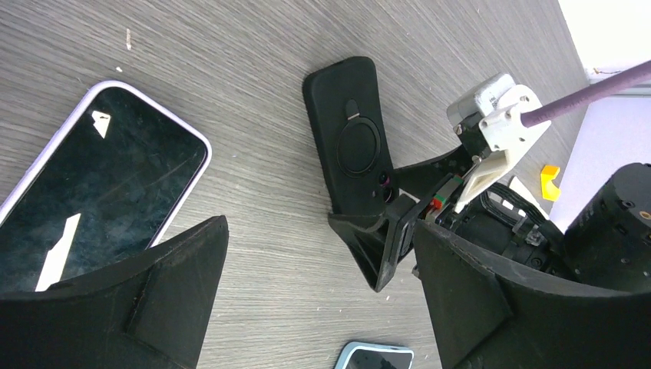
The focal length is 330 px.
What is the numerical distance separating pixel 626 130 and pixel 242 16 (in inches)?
34.37

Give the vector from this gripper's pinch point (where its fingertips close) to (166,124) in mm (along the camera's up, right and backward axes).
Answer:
(55, -92, -49)

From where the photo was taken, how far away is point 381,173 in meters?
0.332

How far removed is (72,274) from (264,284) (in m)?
0.139

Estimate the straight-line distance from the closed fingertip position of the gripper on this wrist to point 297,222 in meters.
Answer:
0.146

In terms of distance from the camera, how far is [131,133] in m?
0.188

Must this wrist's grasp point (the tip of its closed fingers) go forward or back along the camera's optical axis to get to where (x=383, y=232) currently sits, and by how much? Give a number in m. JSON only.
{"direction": "forward", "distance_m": 0.080}

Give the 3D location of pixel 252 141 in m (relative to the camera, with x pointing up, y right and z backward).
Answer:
(0.033, -0.055, -0.248)

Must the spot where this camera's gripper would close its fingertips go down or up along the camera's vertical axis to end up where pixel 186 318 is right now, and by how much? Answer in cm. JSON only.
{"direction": "down", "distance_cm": 2.4}

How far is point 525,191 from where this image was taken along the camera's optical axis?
617 millimetres

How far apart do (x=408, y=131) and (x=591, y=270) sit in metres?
0.220

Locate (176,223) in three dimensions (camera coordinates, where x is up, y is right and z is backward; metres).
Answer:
(-0.026, -0.102, -0.226)

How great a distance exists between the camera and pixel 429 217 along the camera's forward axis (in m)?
0.208

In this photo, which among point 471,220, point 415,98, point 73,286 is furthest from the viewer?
point 415,98

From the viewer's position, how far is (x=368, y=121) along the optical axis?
302 mm

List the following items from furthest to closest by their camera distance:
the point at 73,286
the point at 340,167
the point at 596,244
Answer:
the point at 340,167 → the point at 596,244 → the point at 73,286

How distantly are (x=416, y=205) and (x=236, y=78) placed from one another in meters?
0.149

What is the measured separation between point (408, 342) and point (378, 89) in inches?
13.99

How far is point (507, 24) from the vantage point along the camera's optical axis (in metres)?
0.448

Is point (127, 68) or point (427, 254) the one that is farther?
point (127, 68)

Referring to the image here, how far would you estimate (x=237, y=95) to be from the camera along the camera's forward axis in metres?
0.233

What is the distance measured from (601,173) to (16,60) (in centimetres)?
95.8

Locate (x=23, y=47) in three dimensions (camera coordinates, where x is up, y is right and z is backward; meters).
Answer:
(0.067, -0.148, -0.160)

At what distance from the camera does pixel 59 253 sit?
0.179 m

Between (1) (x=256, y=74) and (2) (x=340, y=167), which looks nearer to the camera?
(1) (x=256, y=74)

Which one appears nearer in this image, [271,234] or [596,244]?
[596,244]

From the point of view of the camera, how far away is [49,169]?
168mm
